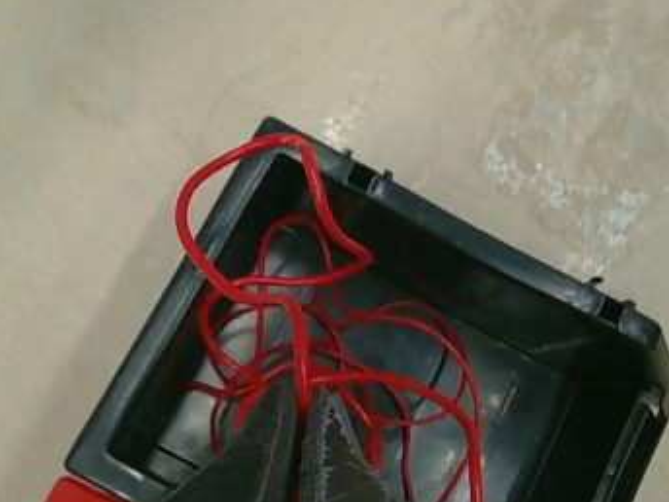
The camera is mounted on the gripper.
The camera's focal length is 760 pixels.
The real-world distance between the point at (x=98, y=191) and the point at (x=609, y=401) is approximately 8.4 inches.
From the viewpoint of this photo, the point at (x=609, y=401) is 11.1 inches away.
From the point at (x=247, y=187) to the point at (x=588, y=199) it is 6.6 inches.
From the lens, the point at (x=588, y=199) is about 12.9 inches away.
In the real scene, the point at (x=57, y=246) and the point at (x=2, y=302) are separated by 1.2 inches, point to point.
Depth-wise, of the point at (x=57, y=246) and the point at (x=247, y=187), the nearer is the point at (x=247, y=187).
